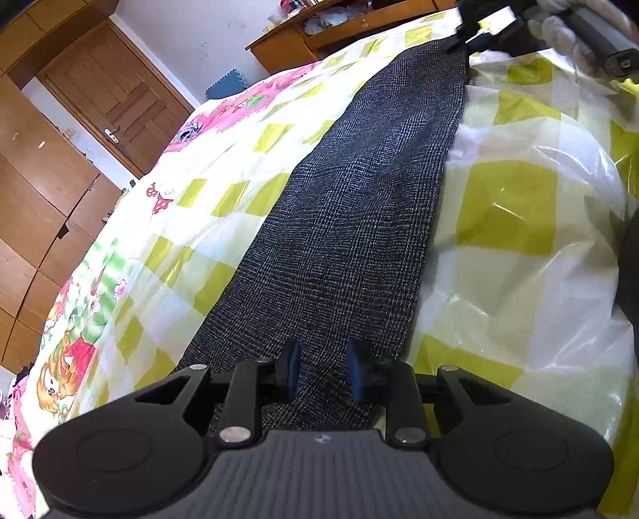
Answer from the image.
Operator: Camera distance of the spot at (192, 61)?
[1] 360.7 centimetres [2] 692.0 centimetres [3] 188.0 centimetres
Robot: [3]
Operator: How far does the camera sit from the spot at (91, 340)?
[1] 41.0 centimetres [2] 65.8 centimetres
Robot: [1]
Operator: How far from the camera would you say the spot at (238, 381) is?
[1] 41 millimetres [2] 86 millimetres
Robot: [2]
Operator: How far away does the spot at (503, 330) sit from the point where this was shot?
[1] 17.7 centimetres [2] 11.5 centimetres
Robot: [2]
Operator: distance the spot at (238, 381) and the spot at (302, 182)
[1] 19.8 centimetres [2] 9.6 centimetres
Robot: [1]
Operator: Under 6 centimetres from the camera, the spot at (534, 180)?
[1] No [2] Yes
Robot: [1]
